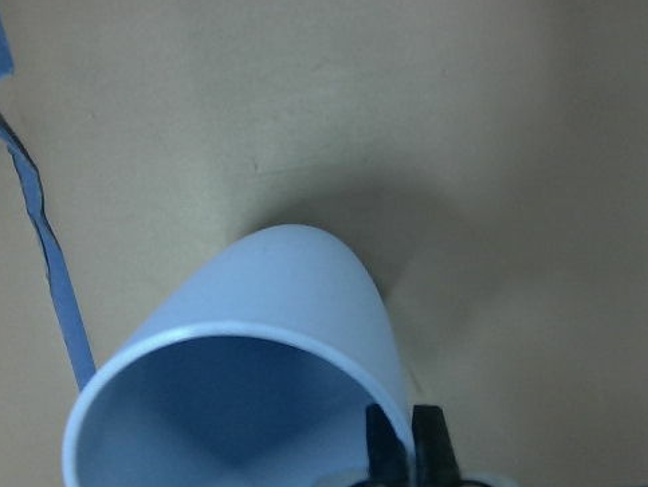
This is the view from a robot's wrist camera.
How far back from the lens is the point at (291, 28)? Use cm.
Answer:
21.8cm
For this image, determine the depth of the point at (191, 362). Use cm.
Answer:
20.7cm
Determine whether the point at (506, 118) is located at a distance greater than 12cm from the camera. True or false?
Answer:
true
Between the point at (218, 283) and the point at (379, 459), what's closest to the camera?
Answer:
the point at (379, 459)
